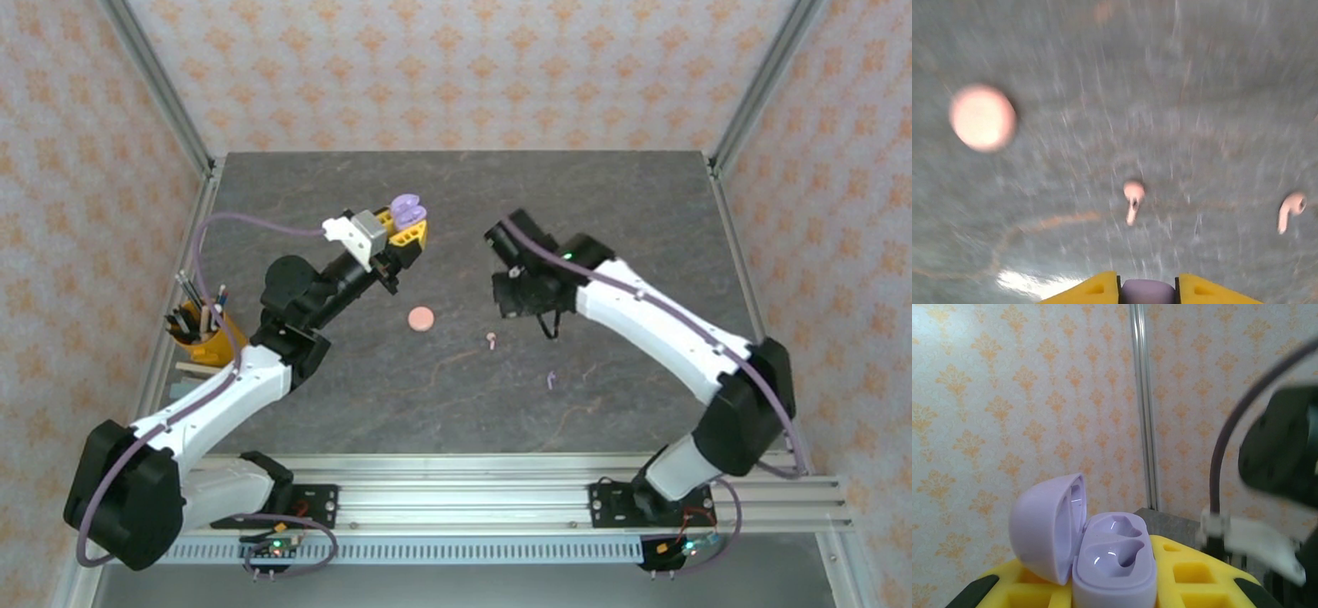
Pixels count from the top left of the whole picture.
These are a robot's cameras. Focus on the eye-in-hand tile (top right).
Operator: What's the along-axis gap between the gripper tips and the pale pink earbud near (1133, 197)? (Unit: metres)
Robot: 0.143
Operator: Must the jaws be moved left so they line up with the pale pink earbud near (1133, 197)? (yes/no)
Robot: yes
